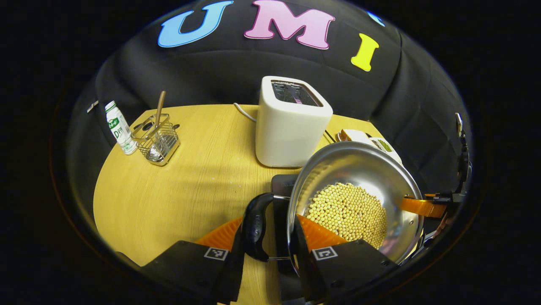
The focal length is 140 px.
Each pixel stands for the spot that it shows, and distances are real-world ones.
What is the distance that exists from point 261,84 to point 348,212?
333 mm

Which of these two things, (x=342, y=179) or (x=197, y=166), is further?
(x=197, y=166)

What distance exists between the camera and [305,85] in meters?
0.289

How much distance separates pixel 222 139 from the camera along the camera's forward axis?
0.356 m

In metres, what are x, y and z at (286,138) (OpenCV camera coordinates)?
(0.030, -0.033, 0.230)

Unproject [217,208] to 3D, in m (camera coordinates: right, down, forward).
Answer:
(-0.098, 0.114, 0.225)

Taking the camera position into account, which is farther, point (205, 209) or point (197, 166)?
point (197, 166)

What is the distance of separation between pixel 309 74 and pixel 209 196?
25.49 inches

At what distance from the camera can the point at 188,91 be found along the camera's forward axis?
1.579ft

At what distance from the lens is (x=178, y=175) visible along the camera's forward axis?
257 mm

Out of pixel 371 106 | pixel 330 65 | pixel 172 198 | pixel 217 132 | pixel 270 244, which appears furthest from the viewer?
pixel 371 106

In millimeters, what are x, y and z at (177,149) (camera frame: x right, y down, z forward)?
(-253, -17, 309)

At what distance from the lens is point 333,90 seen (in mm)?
569

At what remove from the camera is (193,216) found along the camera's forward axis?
0.203m

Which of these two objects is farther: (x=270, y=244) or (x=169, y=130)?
(x=169, y=130)

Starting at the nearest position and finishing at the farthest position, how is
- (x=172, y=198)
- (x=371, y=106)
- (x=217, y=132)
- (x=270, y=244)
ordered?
(x=270, y=244) → (x=172, y=198) → (x=217, y=132) → (x=371, y=106)

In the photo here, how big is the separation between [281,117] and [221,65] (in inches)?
18.85

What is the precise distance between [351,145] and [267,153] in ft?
0.513

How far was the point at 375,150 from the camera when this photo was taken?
7.65 inches

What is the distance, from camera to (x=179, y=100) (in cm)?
50.2

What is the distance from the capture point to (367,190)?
0.699 ft

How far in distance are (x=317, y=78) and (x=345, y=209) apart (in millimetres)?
619

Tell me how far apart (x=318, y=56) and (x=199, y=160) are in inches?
25.53
